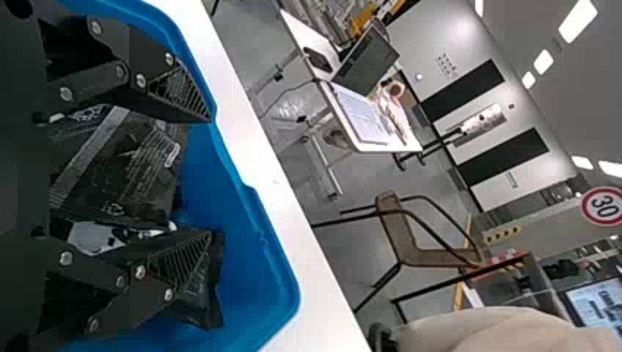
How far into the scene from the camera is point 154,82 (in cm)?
13.2

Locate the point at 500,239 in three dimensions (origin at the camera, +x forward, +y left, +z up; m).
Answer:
(6.964, -4.069, -1.439)

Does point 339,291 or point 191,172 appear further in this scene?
point 339,291

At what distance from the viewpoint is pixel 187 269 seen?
0.14 metres

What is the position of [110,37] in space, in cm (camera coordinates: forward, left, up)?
(11.0, 7.1, 4.8)

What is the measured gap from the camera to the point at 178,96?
0.476ft

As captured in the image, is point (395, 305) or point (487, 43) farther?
point (487, 43)

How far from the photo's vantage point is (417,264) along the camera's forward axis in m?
1.68

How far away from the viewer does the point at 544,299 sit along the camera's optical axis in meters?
1.20

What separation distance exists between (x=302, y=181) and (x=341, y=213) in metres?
0.39

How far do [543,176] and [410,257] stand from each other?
789.1 centimetres

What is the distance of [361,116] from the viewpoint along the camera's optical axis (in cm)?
122.7

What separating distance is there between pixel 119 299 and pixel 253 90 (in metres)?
1.29

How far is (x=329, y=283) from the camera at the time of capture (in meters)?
0.45

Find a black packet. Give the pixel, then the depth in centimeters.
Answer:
(125, 172), 19.2 centimeters

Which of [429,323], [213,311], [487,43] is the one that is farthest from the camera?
[487,43]

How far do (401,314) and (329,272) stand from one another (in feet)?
6.74

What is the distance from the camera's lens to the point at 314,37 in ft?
4.29
